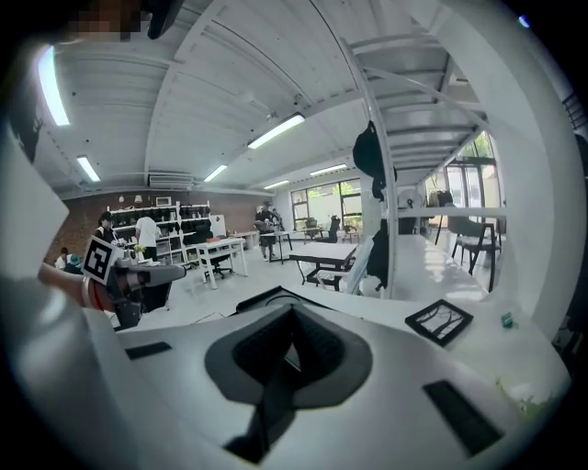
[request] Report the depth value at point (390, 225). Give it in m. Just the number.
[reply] 0.44
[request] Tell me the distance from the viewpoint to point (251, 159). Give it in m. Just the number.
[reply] 3.44
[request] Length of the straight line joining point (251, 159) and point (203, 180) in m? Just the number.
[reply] 1.91
